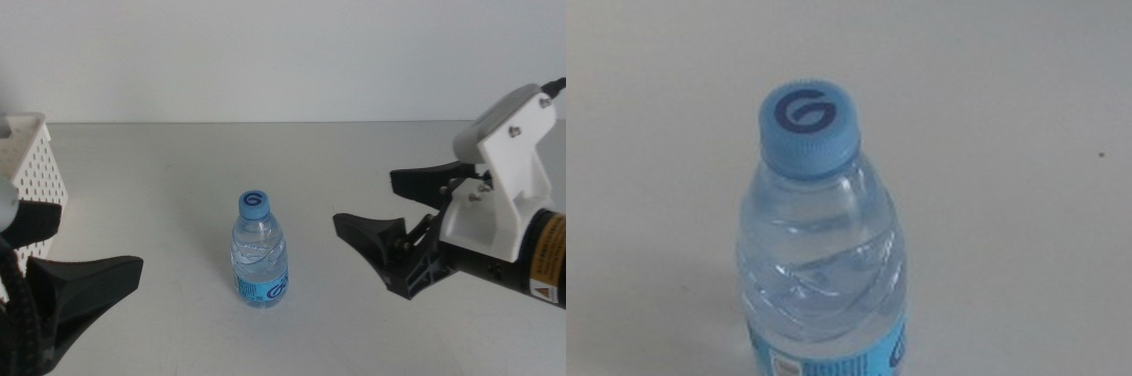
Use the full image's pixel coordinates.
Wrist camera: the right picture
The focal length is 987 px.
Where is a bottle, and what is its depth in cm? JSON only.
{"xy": [823, 263], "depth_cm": 33.8}
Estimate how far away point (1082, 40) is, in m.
0.574
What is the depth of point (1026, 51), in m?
0.567
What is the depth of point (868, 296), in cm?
36.2
